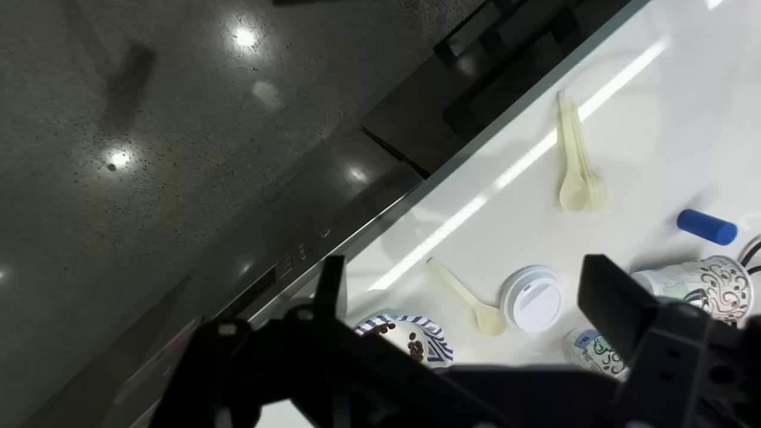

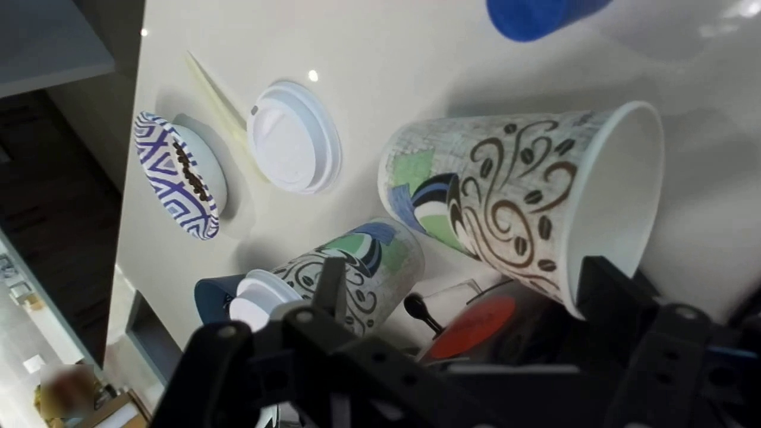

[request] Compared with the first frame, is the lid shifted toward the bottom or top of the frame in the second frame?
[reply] Top.
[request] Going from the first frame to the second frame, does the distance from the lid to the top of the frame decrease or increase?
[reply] Decrease.
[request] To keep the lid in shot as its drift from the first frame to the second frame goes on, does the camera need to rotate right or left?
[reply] Left.
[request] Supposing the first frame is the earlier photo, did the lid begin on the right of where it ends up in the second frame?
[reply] Yes.
